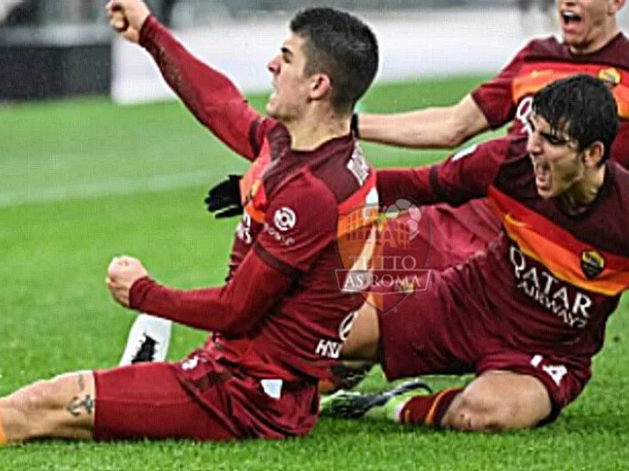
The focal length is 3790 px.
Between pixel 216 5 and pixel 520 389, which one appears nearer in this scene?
pixel 520 389

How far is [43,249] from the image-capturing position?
2408 centimetres

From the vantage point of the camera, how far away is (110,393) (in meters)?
12.3

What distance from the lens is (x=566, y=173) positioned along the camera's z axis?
13.0 meters

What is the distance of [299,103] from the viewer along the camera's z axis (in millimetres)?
12234

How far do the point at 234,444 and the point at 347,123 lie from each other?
1116 millimetres

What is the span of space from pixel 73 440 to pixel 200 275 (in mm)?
9683

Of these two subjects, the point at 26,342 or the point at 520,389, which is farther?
the point at 26,342

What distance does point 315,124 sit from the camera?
12305 mm

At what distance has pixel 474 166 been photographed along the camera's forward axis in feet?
45.3

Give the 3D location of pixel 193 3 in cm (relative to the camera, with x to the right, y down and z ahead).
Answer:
(-174, -332, 5431)

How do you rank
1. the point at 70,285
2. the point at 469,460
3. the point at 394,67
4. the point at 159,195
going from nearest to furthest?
1. the point at 469,460
2. the point at 70,285
3. the point at 159,195
4. the point at 394,67

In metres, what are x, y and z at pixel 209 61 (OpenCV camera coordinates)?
(-1.34, -2.24, 48.56)

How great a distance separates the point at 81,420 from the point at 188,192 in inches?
720

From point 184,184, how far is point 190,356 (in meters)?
18.8

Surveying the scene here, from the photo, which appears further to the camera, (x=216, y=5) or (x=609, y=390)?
(x=216, y=5)

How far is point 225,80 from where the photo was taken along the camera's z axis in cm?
1360

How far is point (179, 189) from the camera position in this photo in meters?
31.1

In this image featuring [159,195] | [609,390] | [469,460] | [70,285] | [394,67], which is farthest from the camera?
[394,67]

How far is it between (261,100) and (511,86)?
83.2 feet

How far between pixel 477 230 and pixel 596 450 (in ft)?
11.2

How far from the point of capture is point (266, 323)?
1242 cm

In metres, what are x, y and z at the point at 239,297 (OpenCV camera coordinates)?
(-0.24, 0.20, 12.12)
